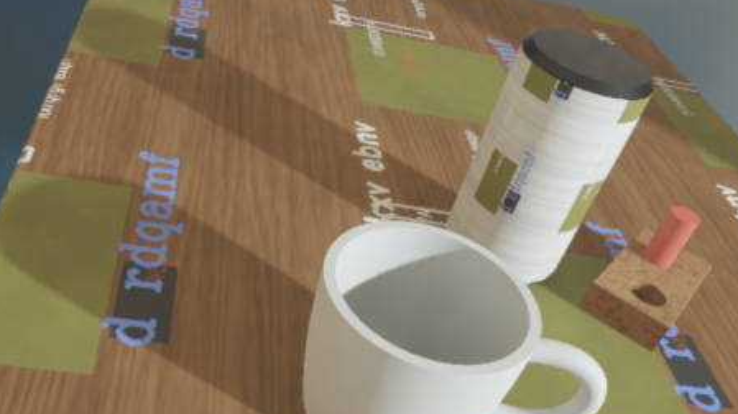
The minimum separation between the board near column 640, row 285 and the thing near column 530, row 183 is 2.2 cm.
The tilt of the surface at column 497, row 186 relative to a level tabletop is 90 deg.
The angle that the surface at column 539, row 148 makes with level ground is 90 deg.
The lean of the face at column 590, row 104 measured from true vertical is 0 deg.
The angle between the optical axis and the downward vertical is 57 deg.
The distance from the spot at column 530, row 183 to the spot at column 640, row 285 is 9.9 cm.
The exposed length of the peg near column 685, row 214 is 3.2 cm.
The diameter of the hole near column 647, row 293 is 2.0 cm.
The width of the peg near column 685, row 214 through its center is 1.6 cm.
